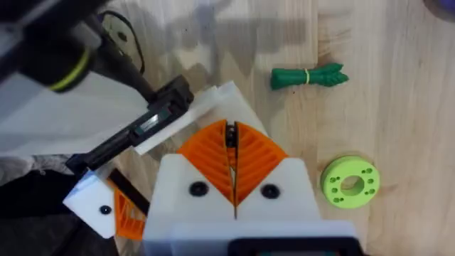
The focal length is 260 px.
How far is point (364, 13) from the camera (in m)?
0.345
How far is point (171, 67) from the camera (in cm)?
36.3
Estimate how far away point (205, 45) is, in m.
0.355
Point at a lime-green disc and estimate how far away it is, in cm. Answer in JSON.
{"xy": [346, 198], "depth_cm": 41.5}
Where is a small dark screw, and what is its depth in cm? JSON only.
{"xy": [197, 188], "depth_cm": 13.7}
